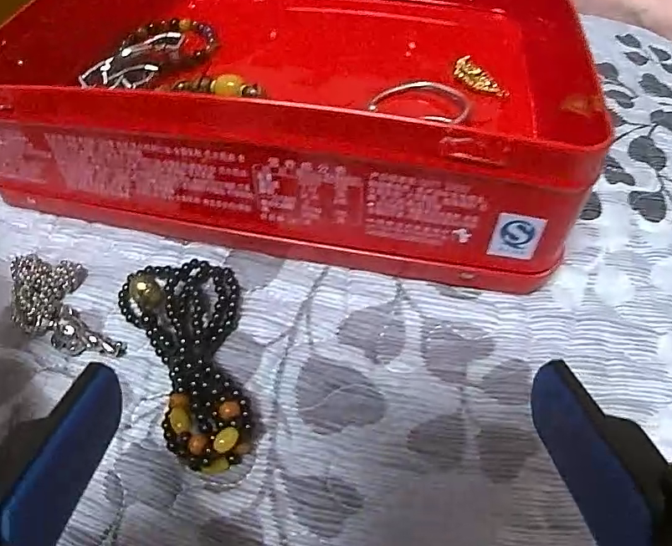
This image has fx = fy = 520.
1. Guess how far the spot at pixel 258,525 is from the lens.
5.2 inches
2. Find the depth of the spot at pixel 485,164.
5.2 inches
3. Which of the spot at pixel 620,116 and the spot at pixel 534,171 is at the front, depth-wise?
The spot at pixel 534,171
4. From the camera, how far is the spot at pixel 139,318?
6.7 inches
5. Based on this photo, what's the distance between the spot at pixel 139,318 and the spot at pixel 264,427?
2.3 inches
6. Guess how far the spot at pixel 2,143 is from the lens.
6.6 inches
